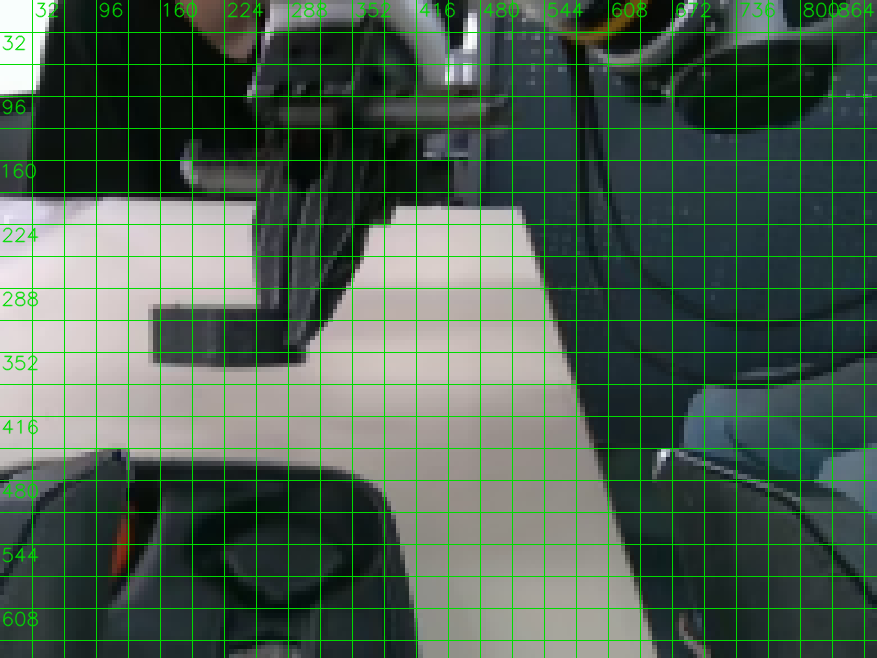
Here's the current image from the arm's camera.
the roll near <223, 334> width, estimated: 1.9 centimetres
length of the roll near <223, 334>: 4.5 centimetres
